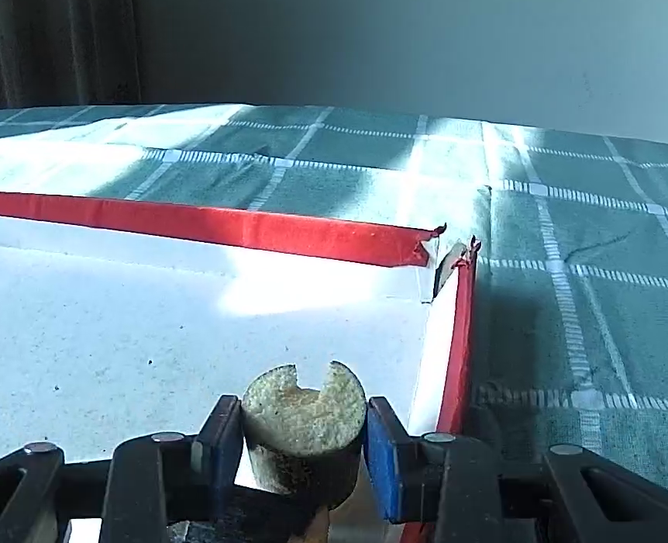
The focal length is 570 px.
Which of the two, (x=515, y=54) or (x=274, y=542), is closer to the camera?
(x=274, y=542)

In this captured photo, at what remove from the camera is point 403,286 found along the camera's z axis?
26.4 cm

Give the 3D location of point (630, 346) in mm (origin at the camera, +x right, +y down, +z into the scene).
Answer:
(136, 34, 240)

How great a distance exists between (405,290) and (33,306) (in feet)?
0.59

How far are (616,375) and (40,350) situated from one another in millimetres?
249

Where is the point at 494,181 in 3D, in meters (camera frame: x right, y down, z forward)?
(0.114, -0.064, 0.398)

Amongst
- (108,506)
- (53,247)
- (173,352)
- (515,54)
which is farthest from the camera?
(515,54)

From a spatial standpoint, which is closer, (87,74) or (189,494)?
(189,494)

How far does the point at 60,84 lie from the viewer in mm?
1112

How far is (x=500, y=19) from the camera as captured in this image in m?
0.91

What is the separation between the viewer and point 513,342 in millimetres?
244

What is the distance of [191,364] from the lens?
229 millimetres

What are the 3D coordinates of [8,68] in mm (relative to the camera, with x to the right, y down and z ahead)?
(-608, -383, 919)

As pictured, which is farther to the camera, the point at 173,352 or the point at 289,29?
the point at 289,29

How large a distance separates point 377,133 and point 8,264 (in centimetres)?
31.8

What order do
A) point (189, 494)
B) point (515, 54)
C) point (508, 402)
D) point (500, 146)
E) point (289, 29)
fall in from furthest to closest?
1. point (289, 29)
2. point (515, 54)
3. point (500, 146)
4. point (508, 402)
5. point (189, 494)

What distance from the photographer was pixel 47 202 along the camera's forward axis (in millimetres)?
294

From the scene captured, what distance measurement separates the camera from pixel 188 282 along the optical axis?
10.91 inches

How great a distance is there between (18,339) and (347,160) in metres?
0.27

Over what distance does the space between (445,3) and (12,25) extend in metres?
0.80

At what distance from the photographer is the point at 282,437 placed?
0.421 feet

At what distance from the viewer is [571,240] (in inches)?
12.84

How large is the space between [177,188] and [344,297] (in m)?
0.18
